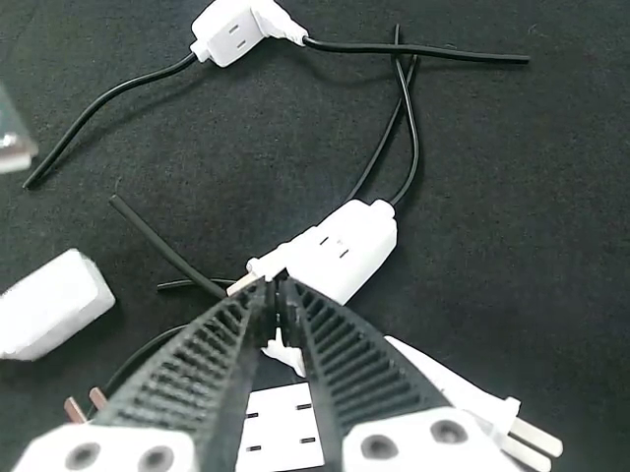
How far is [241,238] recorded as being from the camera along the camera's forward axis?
0.750 ft

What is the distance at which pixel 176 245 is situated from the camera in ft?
0.76

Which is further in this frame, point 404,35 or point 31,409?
point 404,35

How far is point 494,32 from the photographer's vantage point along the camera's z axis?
262 mm

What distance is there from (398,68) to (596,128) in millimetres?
107

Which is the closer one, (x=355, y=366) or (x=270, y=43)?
(x=355, y=366)

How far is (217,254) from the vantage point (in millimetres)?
227

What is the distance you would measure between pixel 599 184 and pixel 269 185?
0.534ft

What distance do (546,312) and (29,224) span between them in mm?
267

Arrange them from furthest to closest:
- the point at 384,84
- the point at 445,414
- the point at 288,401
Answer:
the point at 384,84 > the point at 288,401 > the point at 445,414

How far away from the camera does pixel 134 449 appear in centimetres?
7.3

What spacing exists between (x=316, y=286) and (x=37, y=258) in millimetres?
156

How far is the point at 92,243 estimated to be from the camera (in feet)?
0.78

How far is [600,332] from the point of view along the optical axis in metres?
0.19

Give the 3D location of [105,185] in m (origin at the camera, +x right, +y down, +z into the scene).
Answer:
(-0.115, -0.025, 0.253)

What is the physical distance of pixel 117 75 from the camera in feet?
0.95

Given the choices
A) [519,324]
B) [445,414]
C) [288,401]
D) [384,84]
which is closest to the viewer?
[445,414]

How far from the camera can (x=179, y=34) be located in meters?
0.30

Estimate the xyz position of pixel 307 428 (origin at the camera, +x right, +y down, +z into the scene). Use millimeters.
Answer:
(-1, 74, 167)

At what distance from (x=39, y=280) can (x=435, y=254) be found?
18.7cm

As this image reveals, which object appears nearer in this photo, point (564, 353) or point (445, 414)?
point (445, 414)

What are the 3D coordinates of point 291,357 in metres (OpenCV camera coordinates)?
(-0.007, 0.053, 0.187)
